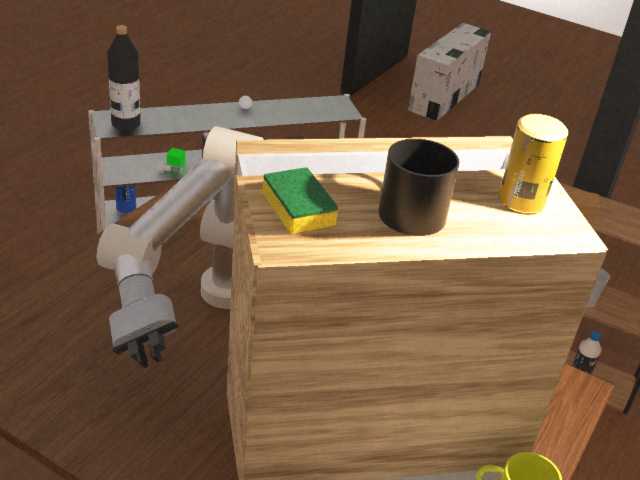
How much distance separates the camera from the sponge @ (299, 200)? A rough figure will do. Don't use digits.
one hundred eight centimetres

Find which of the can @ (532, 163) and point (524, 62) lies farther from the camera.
point (524, 62)

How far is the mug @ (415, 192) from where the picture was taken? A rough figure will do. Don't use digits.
one hundred six centimetres

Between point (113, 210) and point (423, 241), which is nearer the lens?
point (423, 241)

